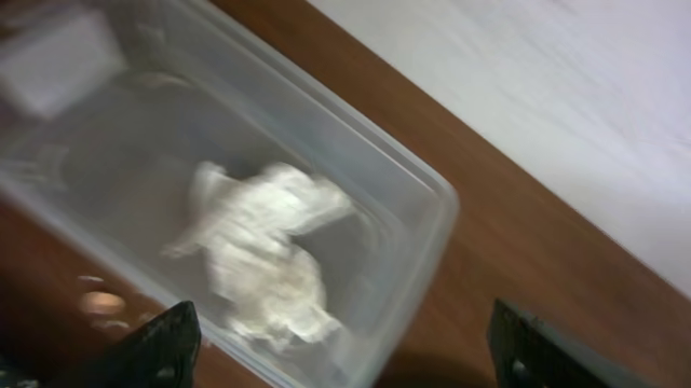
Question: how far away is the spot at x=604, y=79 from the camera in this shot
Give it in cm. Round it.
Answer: It's about 33 cm away.

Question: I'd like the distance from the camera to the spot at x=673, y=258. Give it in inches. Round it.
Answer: 17 in or so.

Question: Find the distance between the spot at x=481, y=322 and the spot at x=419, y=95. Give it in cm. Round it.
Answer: About 28 cm apart.

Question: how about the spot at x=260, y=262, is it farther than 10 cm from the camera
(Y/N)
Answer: Y

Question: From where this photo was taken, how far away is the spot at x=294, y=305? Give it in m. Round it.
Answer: The spot at x=294, y=305 sits about 0.29 m away.

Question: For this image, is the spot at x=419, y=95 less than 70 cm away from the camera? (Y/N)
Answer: Y

